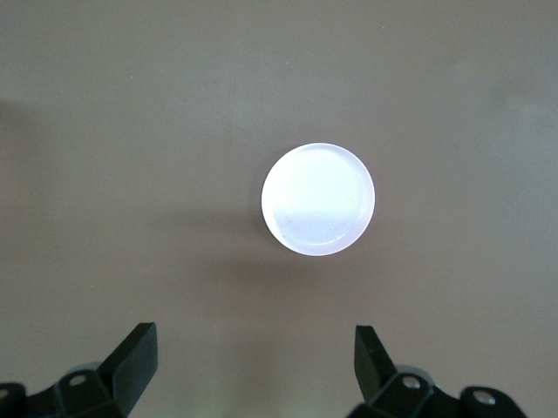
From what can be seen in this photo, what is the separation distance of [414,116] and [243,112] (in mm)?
278

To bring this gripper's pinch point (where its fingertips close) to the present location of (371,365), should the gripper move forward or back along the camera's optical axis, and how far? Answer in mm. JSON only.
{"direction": "back", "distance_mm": 43}

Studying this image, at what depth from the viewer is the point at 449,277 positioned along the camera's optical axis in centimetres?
60.5

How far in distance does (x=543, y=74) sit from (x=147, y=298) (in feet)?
2.494

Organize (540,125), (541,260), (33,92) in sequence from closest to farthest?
(33,92), (540,125), (541,260)

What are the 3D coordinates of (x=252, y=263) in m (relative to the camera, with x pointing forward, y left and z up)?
(0.579, 0.049, -0.091)

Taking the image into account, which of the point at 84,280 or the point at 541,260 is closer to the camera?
the point at 84,280

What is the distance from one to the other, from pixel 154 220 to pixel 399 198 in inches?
16.24

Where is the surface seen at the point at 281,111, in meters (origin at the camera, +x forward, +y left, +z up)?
(0.536, 0.000, 0.158)

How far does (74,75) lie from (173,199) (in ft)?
0.783

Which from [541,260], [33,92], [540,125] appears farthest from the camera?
[541,260]

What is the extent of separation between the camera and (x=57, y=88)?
51.1 centimetres

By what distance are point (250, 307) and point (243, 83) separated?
377 mm

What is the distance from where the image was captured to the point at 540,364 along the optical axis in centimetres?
64.8

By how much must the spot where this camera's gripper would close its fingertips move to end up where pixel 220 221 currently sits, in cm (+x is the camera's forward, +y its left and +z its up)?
(39.9, 9.1, 4.1)

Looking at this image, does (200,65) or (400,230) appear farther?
(400,230)

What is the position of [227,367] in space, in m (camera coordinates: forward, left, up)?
(0.612, 0.097, -0.287)

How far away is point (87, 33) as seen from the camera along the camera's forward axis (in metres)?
0.500

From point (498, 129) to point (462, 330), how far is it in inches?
14.48

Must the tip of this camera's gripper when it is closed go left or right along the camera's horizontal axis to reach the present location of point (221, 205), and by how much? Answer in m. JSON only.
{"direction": "left", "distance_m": 0.087}

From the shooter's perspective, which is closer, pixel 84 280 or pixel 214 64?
pixel 214 64

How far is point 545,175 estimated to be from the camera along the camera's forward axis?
1.906ft

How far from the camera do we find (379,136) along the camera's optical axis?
1.814ft

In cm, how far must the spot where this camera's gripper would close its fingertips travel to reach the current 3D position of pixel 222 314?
45.6

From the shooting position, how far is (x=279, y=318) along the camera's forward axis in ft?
1.968

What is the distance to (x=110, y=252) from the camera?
56.1 cm

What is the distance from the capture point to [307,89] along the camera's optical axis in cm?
53.2
